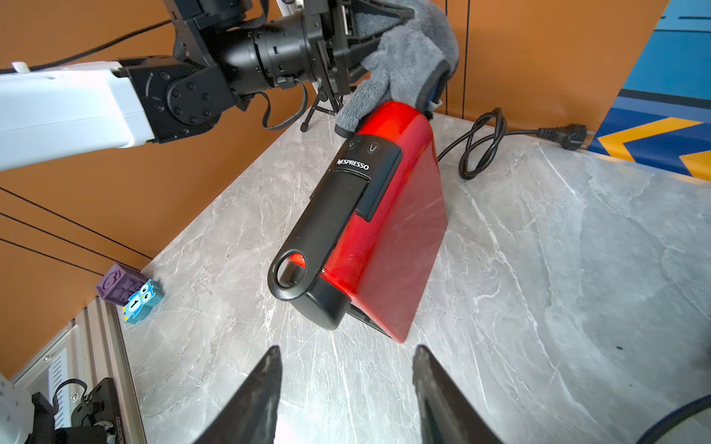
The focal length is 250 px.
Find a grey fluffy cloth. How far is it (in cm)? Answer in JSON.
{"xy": [411, 65], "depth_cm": 22.3}
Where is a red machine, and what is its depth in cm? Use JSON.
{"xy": [354, 261], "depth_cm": 18.0}
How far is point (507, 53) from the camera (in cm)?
37.5
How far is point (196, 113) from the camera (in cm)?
23.6
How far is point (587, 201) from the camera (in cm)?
33.5
